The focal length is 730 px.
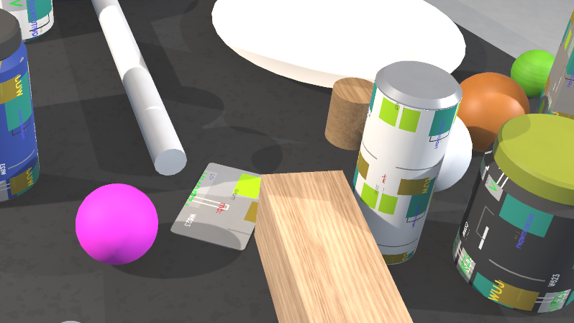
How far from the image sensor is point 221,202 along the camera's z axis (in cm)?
53.6

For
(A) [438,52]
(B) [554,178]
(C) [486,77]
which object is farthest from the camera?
(A) [438,52]

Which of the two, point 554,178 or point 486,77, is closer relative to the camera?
point 554,178

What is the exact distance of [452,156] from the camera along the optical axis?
0.533m

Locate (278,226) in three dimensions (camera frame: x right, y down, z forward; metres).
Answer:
(-0.005, 0.039, 0.442)

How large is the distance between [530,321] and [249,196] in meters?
0.212

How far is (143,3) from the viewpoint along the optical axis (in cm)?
78.5

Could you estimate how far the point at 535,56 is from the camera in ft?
2.265

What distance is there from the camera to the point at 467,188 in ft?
1.922

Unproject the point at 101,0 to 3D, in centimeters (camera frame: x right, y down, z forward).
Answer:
(-18.4, -16.0, 72.6)

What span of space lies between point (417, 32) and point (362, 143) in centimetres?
35.4

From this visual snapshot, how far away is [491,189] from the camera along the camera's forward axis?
0.453 metres

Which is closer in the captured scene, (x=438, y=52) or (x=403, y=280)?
(x=403, y=280)

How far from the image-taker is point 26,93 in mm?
481

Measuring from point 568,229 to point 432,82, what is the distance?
11.7 centimetres

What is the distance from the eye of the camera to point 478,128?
1.941 feet

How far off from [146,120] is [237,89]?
0.391 feet

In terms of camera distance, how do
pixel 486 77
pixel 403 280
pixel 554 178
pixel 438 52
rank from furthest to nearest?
pixel 438 52 → pixel 486 77 → pixel 403 280 → pixel 554 178

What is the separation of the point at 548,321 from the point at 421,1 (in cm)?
45.3

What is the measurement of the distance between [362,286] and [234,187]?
0.561ft

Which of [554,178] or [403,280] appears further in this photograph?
[403,280]

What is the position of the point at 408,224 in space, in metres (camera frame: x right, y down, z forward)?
(0.079, 0.041, 0.479)

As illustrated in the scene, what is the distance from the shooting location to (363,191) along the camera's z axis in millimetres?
475
